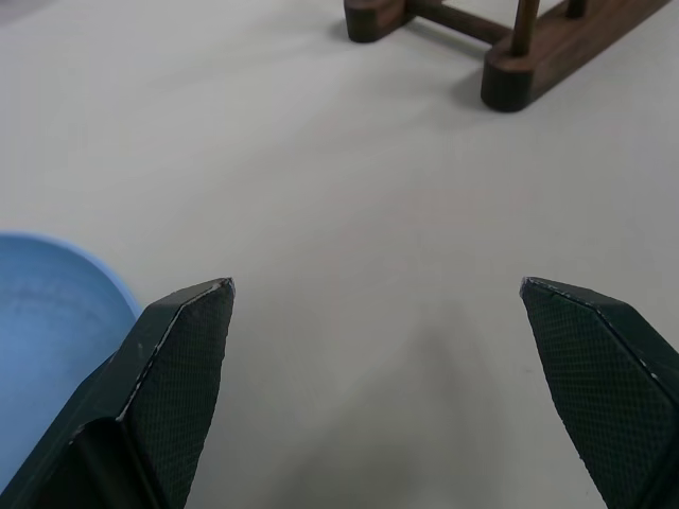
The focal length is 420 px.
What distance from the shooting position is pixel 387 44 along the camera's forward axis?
0.234 m

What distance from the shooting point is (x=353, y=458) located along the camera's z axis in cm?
10.9

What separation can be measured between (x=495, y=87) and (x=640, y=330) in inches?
5.86

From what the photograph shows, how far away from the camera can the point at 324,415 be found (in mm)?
118

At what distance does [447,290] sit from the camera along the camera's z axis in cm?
13.7

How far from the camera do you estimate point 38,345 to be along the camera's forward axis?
0.144 metres

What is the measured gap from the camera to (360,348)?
13.0 cm

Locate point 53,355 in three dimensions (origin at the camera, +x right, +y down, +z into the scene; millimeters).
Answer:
(-97, 34, 141)

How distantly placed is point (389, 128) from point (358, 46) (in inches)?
3.05

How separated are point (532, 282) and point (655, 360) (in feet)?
0.116

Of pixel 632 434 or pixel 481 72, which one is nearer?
pixel 632 434

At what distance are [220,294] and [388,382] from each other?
57 mm

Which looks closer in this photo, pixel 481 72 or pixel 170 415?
pixel 170 415

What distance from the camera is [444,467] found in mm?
102

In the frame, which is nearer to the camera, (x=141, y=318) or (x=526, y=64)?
(x=141, y=318)

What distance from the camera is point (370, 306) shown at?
5.44 inches

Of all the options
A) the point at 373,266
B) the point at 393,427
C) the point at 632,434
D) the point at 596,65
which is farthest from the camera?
the point at 596,65

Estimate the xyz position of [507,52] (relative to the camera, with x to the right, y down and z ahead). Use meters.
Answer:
(0.076, -0.092, 0.187)

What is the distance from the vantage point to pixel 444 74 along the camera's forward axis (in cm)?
21.0

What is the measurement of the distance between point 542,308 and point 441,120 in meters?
0.123

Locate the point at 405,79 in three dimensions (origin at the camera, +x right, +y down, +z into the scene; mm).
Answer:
(34, -91, 213)

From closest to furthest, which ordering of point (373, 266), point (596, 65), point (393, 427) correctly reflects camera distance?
point (393, 427) < point (373, 266) < point (596, 65)
